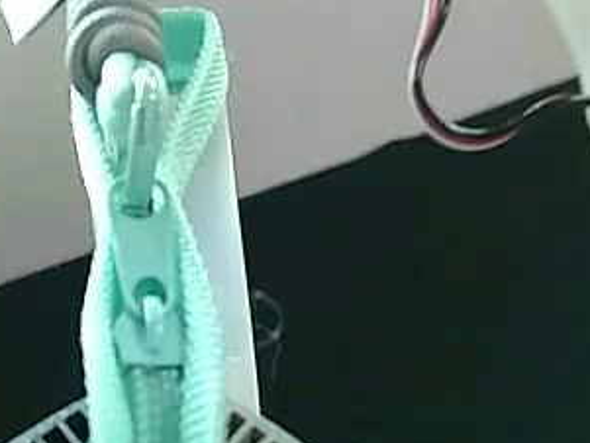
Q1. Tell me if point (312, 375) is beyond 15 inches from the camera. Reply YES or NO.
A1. YES

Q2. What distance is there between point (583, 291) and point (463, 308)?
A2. 71 millimeters

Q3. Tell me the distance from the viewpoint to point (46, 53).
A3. 621 millimeters

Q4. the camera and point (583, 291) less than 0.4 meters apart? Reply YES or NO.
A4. NO

